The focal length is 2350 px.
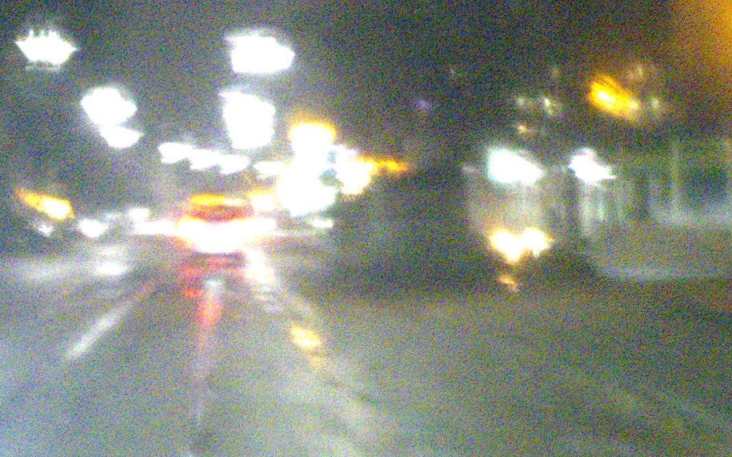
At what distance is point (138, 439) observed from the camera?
1537 centimetres

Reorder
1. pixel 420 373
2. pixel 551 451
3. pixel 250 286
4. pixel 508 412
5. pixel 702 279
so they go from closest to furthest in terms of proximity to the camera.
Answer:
pixel 551 451
pixel 508 412
pixel 420 373
pixel 702 279
pixel 250 286

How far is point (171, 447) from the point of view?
49.9ft

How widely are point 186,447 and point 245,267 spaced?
195 feet

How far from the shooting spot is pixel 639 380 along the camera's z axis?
21.9 meters

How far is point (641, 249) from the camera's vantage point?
47.9 meters

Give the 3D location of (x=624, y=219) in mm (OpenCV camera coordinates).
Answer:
(5457, -186, 49948)

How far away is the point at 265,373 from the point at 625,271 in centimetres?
2744

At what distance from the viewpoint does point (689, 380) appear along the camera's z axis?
20.6 metres

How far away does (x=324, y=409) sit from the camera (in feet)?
58.8

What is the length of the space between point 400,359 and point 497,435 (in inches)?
302

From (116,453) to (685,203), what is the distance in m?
34.2

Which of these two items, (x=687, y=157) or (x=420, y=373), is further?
(x=687, y=157)

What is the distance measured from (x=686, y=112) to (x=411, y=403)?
29.1m

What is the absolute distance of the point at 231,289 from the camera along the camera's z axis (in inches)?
2937

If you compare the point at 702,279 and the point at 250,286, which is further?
the point at 250,286

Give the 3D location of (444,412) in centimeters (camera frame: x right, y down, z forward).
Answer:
(58, 136, 1759)

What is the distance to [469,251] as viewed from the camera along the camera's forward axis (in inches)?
2463

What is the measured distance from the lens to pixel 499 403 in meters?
18.8

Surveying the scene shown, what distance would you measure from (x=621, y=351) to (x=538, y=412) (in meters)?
7.62

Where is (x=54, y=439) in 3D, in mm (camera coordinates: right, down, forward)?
(-1958, 1321, 14708)

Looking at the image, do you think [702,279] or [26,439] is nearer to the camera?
[26,439]

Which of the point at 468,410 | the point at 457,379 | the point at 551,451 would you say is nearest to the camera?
the point at 551,451
